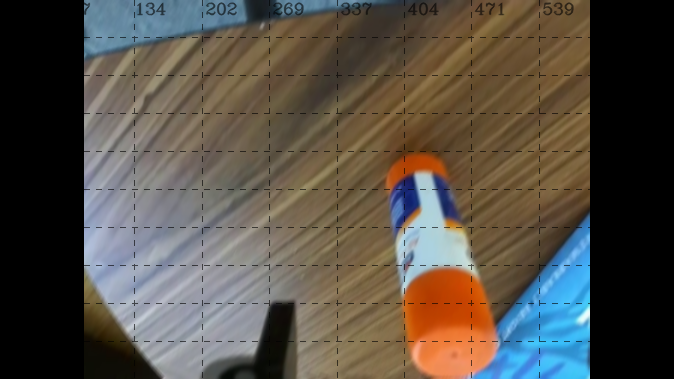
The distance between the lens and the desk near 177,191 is 25.7 centimetres.
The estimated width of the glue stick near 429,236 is 2.6 centimetres.
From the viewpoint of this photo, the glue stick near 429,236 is 19.7 centimetres away.
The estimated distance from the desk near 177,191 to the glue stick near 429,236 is 12.4 centimetres.
